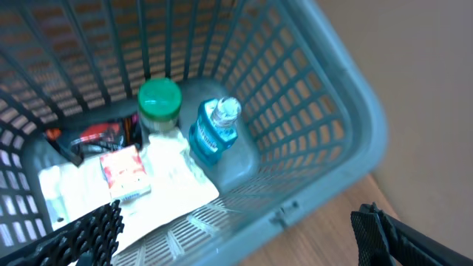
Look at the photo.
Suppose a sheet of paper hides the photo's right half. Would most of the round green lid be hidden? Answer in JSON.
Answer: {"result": "no"}
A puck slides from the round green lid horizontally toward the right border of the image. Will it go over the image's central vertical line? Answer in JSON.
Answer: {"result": "yes"}
